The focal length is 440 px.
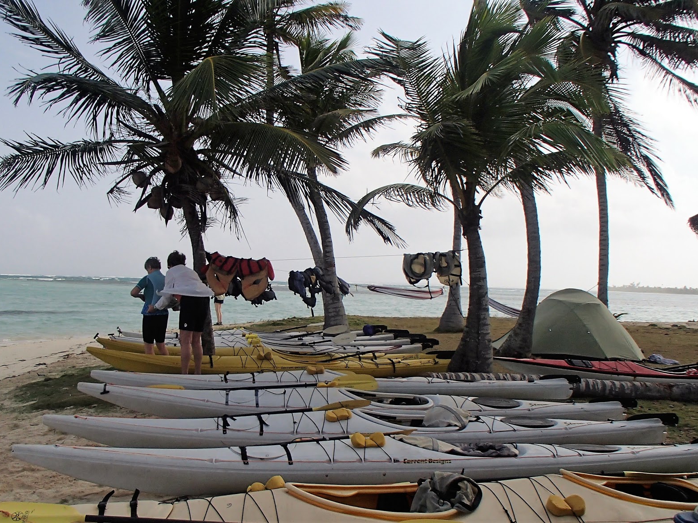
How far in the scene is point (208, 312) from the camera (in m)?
6.53

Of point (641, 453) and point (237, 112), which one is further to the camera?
point (237, 112)

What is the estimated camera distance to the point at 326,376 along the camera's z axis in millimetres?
5767

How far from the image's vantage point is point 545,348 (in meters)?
8.93

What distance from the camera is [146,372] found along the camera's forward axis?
6.28 meters

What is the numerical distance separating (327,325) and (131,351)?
15.1 ft

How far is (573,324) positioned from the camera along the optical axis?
8.78 m

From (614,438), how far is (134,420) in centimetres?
448

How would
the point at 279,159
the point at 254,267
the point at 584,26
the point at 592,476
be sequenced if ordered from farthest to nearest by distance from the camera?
the point at 584,26 → the point at 254,267 → the point at 279,159 → the point at 592,476

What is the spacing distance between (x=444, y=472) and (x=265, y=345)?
5.72 meters

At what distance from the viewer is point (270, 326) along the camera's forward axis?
608 inches

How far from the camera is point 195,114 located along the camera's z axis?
19.5 feet

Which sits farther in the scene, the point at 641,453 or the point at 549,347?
the point at 549,347

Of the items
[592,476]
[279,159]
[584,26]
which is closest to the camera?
[592,476]

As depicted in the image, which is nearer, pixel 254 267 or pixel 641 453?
pixel 641 453

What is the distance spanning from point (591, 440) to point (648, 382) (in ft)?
9.41

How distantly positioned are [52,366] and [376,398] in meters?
7.31

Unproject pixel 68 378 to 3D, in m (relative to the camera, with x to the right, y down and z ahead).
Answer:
(-4.69, 1.96, 7.43)

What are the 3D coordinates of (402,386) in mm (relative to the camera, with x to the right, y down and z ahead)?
(700, 1645, 5829)

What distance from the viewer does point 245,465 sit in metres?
3.19

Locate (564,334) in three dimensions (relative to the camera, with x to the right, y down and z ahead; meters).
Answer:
(4.29, 1.46, 8.82)

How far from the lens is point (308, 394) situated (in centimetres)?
498

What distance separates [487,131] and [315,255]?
5.73 metres
